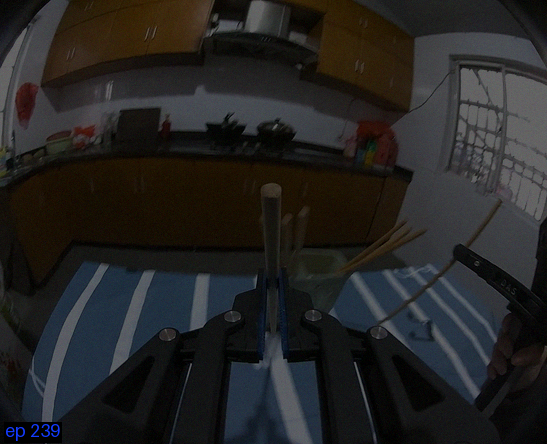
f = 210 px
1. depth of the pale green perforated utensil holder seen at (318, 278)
30 centimetres
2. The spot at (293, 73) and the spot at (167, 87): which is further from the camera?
the spot at (293, 73)
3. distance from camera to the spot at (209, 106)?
157 centimetres
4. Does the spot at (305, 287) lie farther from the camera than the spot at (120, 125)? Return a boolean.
false
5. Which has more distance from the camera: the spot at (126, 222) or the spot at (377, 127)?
the spot at (377, 127)
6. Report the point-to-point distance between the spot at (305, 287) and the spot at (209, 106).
178 centimetres
